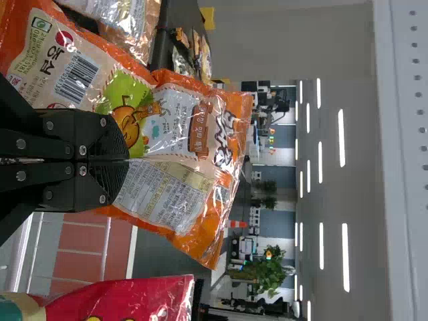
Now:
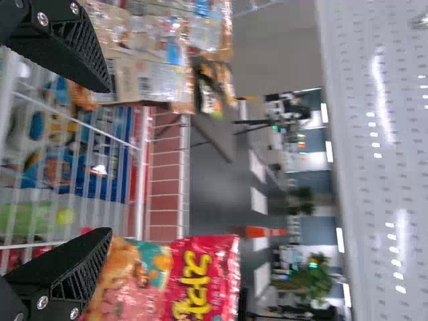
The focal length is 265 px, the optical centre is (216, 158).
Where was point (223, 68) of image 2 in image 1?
[201, 39]
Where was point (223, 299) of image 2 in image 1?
out of view
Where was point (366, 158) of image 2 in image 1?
out of view
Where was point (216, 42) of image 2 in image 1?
out of view
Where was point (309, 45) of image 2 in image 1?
[298, 31]
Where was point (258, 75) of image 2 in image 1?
[239, 57]
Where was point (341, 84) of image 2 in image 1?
[400, 40]
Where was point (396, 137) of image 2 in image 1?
out of view
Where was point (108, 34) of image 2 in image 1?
out of view
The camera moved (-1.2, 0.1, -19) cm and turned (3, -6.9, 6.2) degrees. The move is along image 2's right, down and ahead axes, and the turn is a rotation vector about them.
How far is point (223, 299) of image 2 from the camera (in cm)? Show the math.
Match in image 1: out of view, so can't triangulate
Depth by eye ≈ 38.9 cm
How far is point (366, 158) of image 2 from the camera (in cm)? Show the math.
Match in image 1: out of view, so can't triangulate
Depth by eye ≈ 38.1 cm
